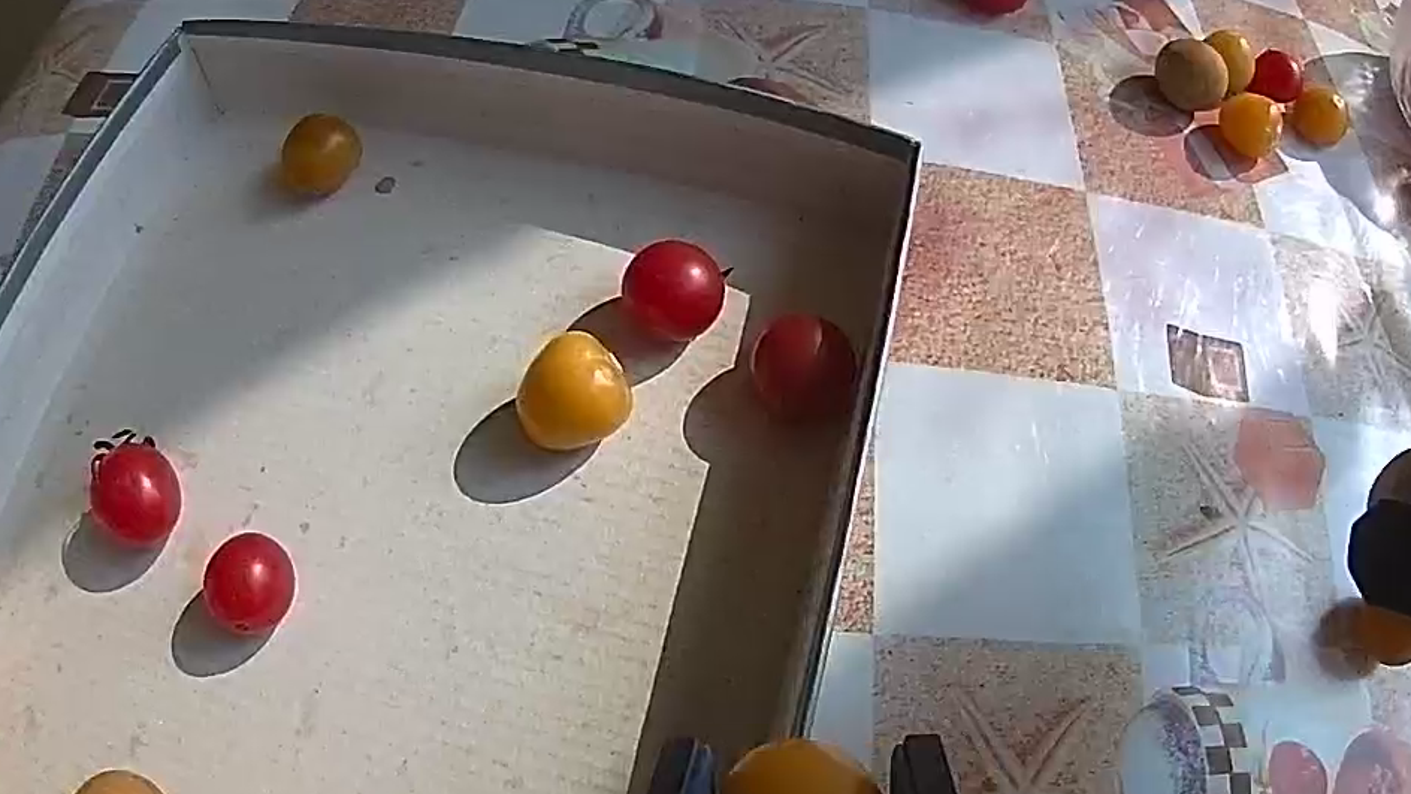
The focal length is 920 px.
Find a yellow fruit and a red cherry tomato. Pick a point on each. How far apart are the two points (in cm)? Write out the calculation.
Yellow fruit: pixel (573, 391), depth ≈ 18.0 cm
Red cherry tomato: pixel (673, 283), depth ≈ 19.4 cm
Offset in the image plane ≈ 3.1 cm
Depth offset = 19.4 - 18.0 = 1.4 cm
Distance = √(offset in the image plane² + depth offset²) = √(3.1² + 1.4²) = 3.4 cm
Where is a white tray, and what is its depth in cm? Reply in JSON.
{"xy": [465, 694], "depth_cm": 17.7}
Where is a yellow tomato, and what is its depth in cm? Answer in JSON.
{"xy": [1320, 114], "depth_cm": 26.6}
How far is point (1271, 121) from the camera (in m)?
0.251
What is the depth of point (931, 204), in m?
0.238
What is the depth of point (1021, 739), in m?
0.194
